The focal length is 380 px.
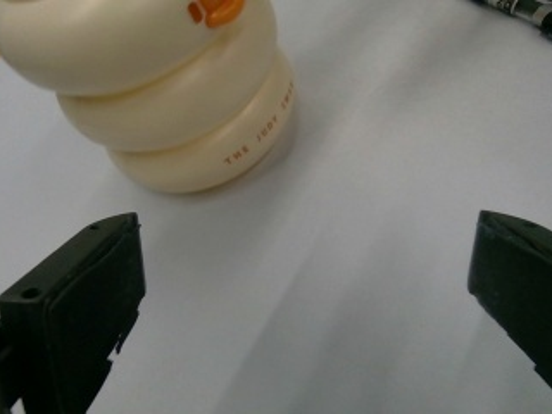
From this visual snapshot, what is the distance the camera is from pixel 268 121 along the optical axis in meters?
0.17

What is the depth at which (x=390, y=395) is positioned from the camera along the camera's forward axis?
0.12 m

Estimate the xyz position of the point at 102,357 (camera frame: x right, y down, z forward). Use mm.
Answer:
(-35, 30, 74)

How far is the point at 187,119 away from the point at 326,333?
0.10m

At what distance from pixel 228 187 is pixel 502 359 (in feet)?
0.43

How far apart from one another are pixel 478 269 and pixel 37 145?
26.9 centimetres

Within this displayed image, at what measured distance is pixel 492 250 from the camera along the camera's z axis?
0.08 meters

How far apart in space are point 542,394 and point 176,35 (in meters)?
0.15

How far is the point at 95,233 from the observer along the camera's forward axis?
0.263 feet

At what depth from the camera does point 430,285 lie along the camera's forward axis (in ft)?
0.45

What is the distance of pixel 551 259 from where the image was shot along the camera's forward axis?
0.231 ft

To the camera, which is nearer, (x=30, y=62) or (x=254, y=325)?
(x=30, y=62)

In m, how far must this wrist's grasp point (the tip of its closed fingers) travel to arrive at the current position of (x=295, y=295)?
0.04

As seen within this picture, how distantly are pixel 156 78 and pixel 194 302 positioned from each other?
9.1 centimetres

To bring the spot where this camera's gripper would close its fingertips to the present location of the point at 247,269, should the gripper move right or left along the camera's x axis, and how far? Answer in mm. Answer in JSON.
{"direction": "left", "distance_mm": 19}

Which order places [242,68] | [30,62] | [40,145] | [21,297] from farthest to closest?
1. [40,145]
2. [242,68]
3. [30,62]
4. [21,297]

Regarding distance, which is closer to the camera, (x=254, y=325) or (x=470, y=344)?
(x=470, y=344)

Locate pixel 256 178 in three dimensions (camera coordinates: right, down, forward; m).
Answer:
(-0.010, -0.014, 0.184)

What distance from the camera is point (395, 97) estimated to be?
7.30 inches

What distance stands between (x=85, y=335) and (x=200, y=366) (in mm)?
86

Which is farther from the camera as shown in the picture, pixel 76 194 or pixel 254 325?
pixel 76 194

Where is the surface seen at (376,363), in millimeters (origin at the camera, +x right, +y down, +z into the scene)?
(35, 54, 129)

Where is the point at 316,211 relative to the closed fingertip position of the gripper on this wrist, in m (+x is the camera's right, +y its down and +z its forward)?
(0.011, -0.006, 0.052)

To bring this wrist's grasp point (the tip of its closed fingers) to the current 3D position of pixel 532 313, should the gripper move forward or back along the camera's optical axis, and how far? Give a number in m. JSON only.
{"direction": "back", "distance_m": 0.038}

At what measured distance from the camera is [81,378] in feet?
0.22

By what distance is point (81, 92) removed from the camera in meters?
0.12

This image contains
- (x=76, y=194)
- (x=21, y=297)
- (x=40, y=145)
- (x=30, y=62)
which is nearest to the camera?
(x=21, y=297)
